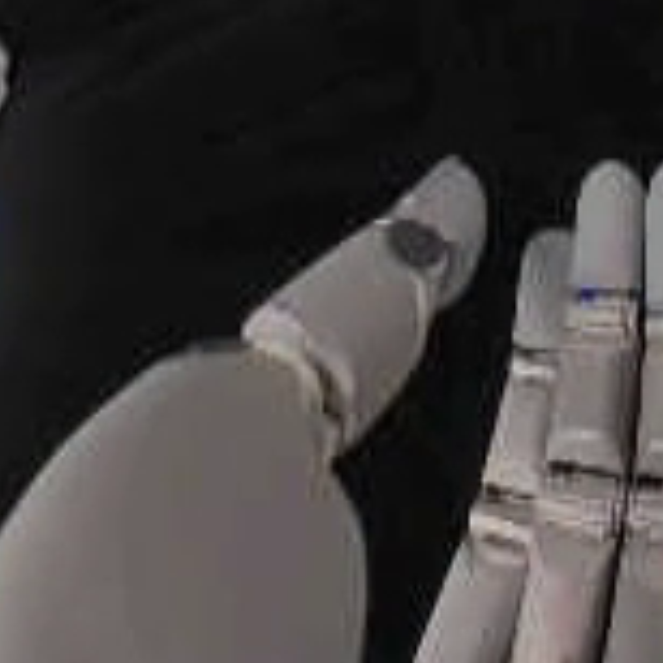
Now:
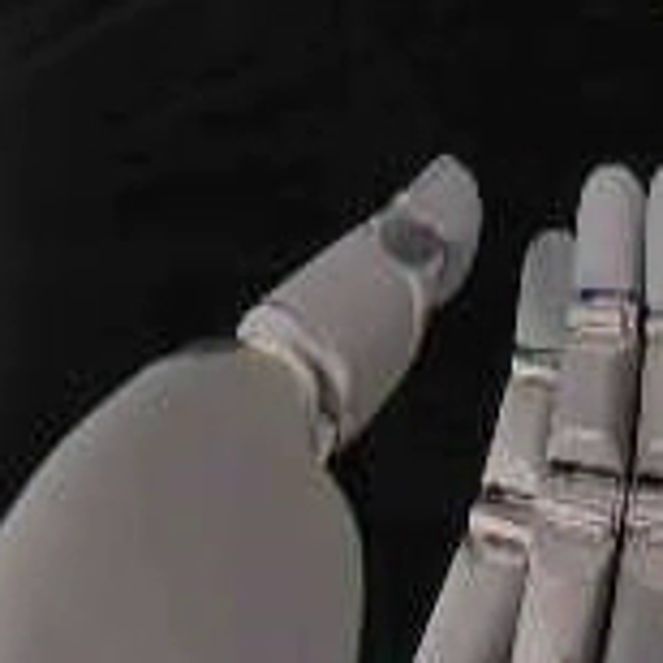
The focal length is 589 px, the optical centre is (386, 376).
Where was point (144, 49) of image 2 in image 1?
[221, 77]
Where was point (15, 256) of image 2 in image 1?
[96, 280]
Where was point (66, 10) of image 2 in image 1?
[140, 40]
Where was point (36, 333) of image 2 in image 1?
[119, 357]
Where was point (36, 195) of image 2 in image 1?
[116, 221]
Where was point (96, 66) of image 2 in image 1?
[173, 94]
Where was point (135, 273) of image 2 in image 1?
[220, 298]
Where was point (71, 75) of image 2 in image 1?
[147, 103]
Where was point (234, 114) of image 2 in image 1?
[316, 141]
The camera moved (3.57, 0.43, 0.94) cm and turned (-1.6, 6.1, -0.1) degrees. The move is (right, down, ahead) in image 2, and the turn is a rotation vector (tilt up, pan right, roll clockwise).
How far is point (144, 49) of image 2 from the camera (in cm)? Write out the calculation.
Same point in image 1: (221, 77)
Lens distortion: too large to triangulate
Estimated depth ≈ 113.4 cm
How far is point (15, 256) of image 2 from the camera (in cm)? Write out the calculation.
Same point in image 1: (96, 280)
Lens distortion: too large to triangulate
Estimated depth ≈ 107.7 cm
